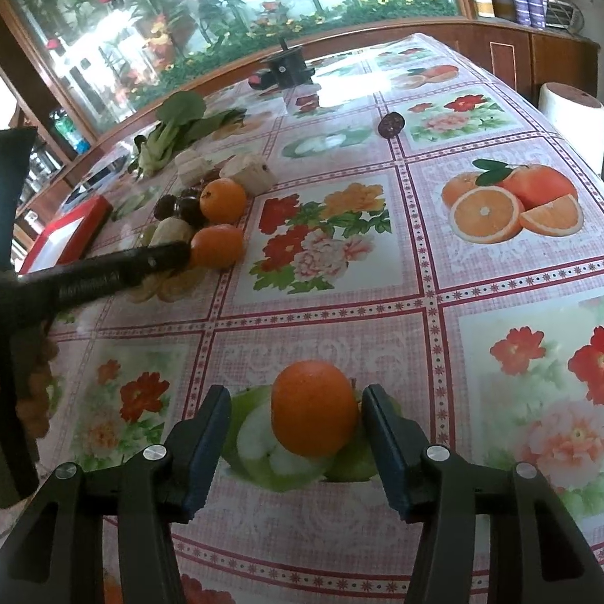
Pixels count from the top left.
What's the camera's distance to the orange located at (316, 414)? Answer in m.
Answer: 0.104 m
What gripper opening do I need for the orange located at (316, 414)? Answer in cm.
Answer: 3.1 cm
